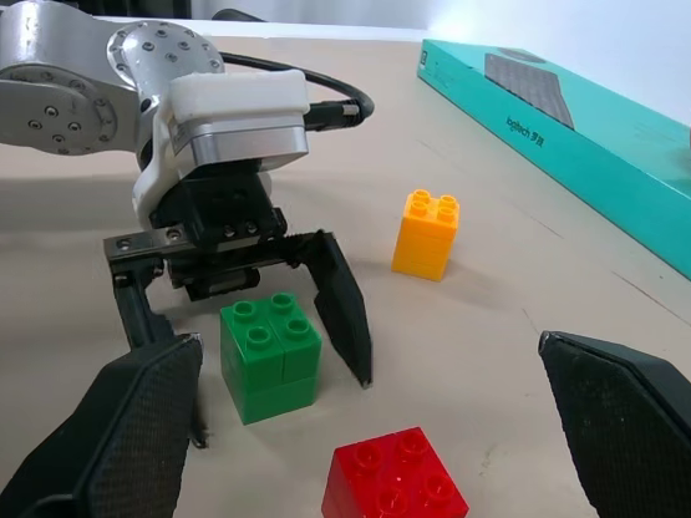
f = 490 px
A horizontal line sweeps down the photo from the top edge. Which of the yellow cube at (428, 227) or the green cube at (269, 339) does it touch first?
Answer: the yellow cube
If you slide a sheet of paper up over the printed photo from its bottom edge, which of the red cube at (396, 509) or the green cube at (269, 339) gets hidden first?
Answer: the red cube
If this were one lens of a stereo pair, which would show the smaller disparity between left and right images: the green cube at (269, 339) or the yellow cube at (428, 227)?
Answer: the yellow cube
If the camera's view of one object were obstructed by the other after lining them up, which would be getting obstructed, the yellow cube at (428, 227) or the green cube at (269, 339)?
Answer: the yellow cube
Pushing the green cube at (269, 339) in a straight line until it touches the red cube at (396, 509): which way does the green cube at (269, 339) travel in the camera's view, left or right?
Answer: right
